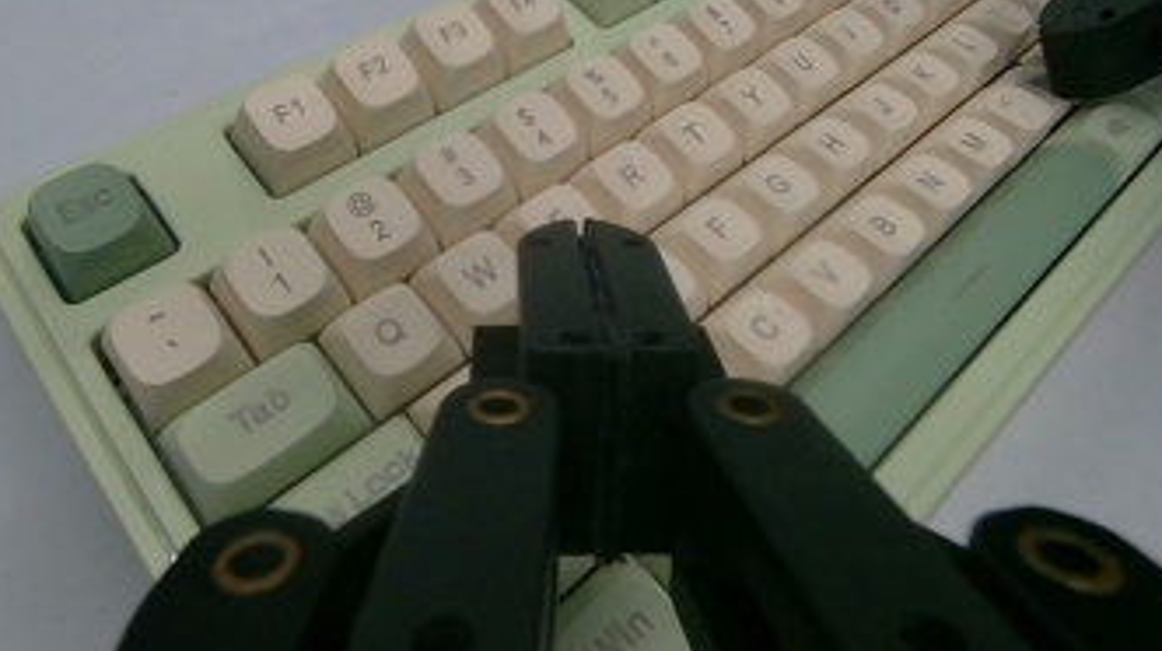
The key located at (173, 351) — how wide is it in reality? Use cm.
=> 1.7cm
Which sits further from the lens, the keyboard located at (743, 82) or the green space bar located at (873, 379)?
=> the keyboard
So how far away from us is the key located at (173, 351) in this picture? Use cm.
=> 11.5cm
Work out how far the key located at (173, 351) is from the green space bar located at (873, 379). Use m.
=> 0.115m
